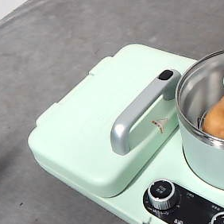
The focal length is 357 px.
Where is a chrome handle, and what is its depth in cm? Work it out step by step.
Location: (141, 109)
Opposite edges: (112, 147), (176, 70)
Size in pixels = √((176 − 112)² + (147 − 70)²) = 100 px
Actual size ≈ 13.6 cm
Depth = focal length × actual size ÷ size in pixels = 357 × 13.6 ÷ 100 = 48.6 cm
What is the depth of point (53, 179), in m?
0.563
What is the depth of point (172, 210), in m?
0.424
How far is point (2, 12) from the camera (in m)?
1.449
